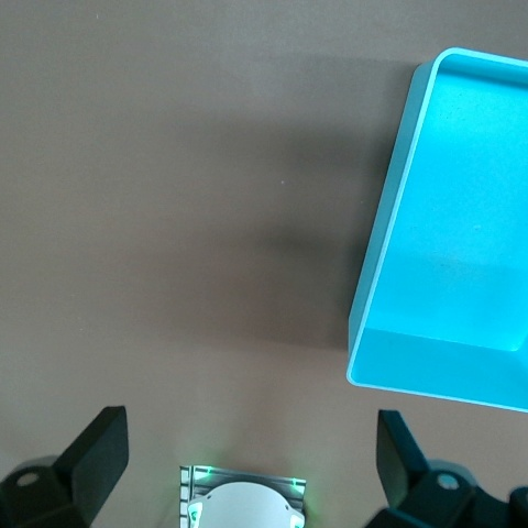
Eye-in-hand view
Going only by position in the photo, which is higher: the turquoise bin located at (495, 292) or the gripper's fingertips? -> The turquoise bin located at (495, 292)
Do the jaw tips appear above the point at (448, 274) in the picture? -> No
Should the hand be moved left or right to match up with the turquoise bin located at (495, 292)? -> Right
